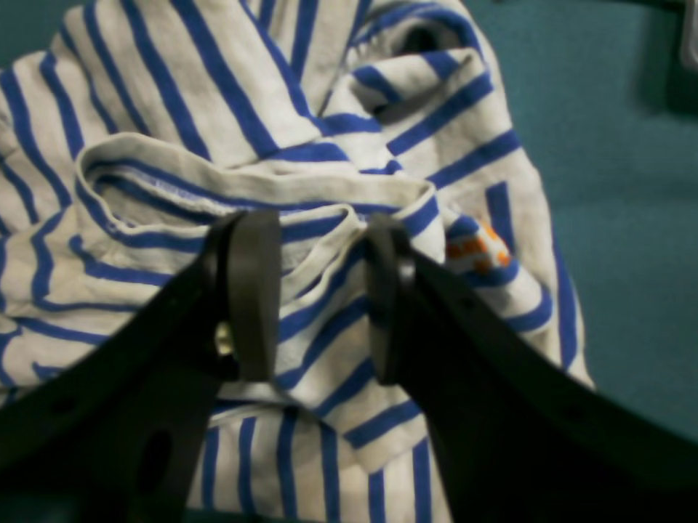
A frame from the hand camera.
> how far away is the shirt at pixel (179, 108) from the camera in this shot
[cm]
11.8 cm
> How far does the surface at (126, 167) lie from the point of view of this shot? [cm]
12.6 cm
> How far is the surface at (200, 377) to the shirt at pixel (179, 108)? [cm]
8.3 cm
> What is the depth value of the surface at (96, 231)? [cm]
13.3 cm
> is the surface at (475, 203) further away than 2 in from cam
Yes
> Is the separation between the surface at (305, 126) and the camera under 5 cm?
No
